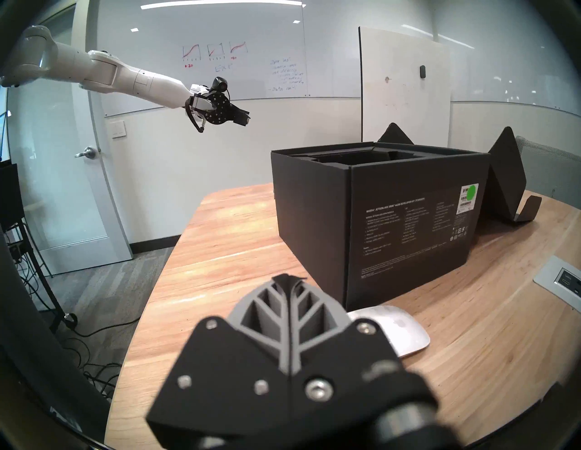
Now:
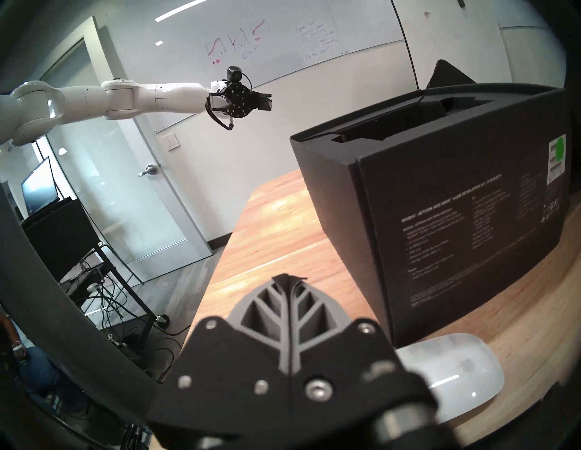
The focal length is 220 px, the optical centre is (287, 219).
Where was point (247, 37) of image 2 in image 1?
[225, 53]
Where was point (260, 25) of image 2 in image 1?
[239, 46]
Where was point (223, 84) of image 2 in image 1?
[205, 89]
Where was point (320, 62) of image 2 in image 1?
[284, 97]
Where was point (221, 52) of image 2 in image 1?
[195, 58]
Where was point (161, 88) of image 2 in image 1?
[144, 74]
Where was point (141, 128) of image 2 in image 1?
[92, 108]
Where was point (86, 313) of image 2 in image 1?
out of view
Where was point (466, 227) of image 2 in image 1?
[400, 226]
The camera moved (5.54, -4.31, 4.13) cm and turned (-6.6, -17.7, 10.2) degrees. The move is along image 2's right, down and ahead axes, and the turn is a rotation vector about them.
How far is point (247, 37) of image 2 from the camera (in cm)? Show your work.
Match in image 1: (225, 53)
Lens distortion: too large to triangulate
Depth by eye ~ 163.4 cm
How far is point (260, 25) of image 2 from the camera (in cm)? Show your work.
Match in image 1: (239, 46)
Lens distortion: too large to triangulate
Depth by eye ~ 159.5 cm
